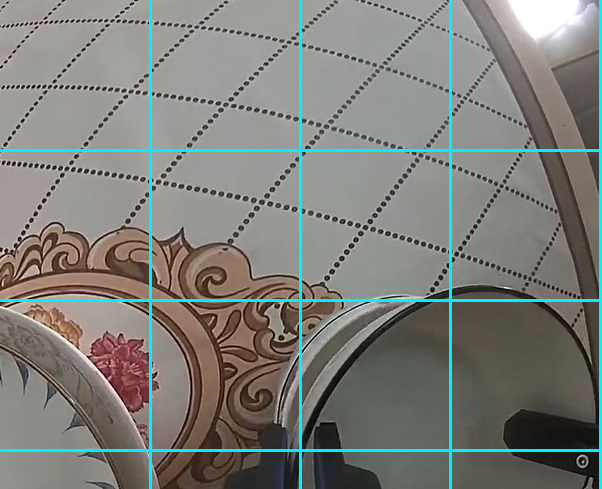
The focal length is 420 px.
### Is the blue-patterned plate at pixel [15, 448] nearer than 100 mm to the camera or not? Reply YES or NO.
NO

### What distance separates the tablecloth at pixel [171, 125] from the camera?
roughly 244 mm

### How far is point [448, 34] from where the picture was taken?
roughly 279 mm

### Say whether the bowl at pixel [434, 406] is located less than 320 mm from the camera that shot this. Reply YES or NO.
YES

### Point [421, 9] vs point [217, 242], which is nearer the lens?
point [217, 242]

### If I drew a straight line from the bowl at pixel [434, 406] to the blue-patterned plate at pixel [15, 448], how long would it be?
roughly 239 mm

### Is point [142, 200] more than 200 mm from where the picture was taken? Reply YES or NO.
YES

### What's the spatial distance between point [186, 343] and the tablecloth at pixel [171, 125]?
roughly 135 mm

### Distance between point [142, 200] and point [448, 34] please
roughly 251 mm

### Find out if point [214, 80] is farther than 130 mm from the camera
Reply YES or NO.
YES

